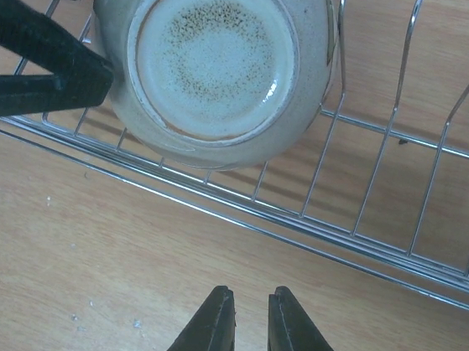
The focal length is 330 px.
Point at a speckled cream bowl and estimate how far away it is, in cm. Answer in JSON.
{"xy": [223, 70], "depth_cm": 11.3}
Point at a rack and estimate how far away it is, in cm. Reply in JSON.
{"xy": [467, 280], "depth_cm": 19.2}
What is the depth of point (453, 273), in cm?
19.3
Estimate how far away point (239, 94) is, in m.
0.116
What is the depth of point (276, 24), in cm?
10.8
